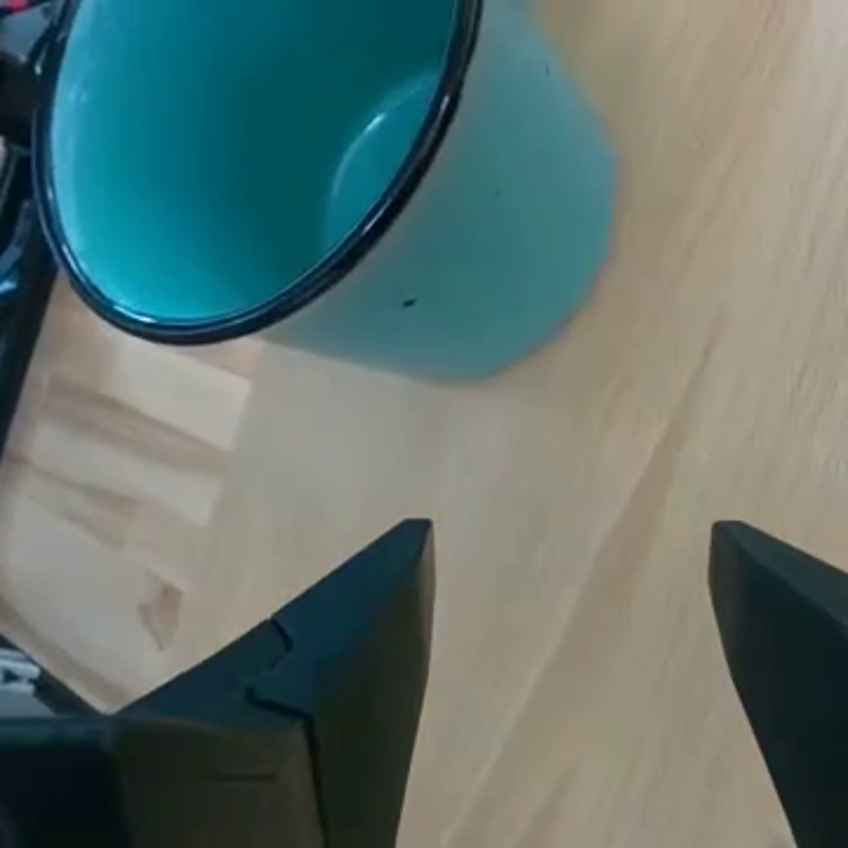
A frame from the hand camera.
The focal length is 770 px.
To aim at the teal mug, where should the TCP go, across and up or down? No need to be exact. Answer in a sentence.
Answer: Relative to where the gripper currently aims, the teal mug lies 70 millimetres left and 49 millimetres up.
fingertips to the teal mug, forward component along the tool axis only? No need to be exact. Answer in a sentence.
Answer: For the fingertips to be even with the teal mug, the arm must advance 152 millimetres.
